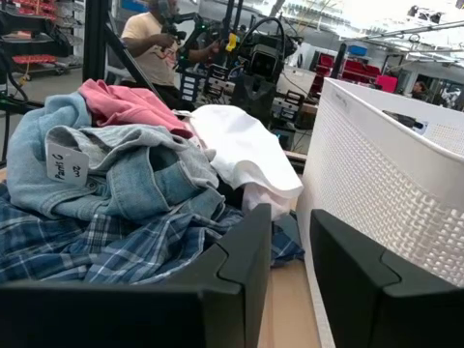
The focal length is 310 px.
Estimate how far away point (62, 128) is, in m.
0.305
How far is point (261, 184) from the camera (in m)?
0.352
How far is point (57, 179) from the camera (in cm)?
29.7
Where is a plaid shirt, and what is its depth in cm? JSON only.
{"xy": [105, 250], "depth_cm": 25.0}
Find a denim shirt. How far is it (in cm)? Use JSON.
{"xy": [153, 179], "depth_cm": 27.2}
